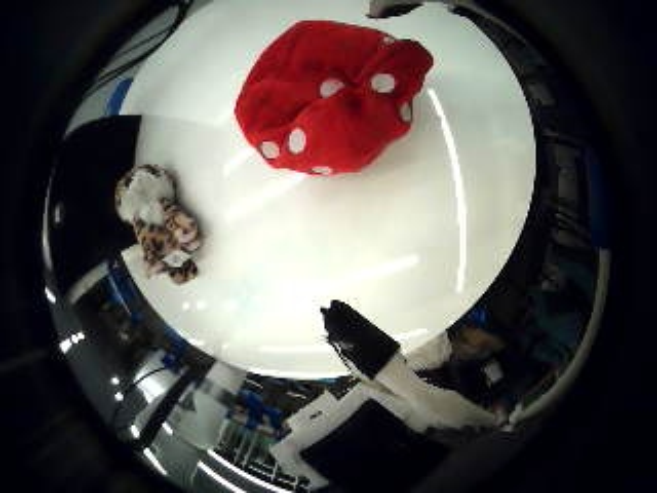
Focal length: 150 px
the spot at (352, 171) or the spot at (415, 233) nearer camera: The spot at (352, 171).
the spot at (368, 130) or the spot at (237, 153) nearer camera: The spot at (368, 130).
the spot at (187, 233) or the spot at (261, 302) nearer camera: The spot at (187, 233).
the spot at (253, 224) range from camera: 5.3in.
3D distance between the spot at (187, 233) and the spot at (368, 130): 6.7in.
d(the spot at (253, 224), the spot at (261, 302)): 3.8in.
